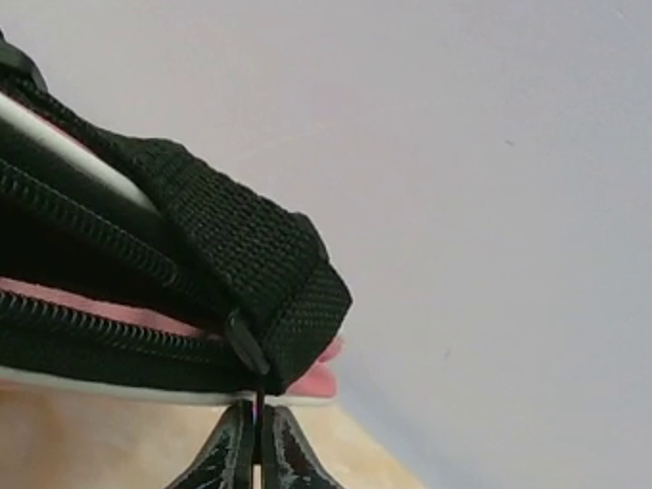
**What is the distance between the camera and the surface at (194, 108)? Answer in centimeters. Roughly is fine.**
Around 42 centimeters.

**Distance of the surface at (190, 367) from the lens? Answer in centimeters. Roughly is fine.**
Around 13 centimeters.

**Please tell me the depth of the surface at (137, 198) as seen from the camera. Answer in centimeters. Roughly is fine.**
Around 12 centimeters.

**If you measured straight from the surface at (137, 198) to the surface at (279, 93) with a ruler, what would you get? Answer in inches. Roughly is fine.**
Around 11 inches.

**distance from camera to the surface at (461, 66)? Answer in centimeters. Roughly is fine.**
Around 37 centimeters.

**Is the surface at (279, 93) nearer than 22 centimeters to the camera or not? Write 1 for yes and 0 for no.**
0

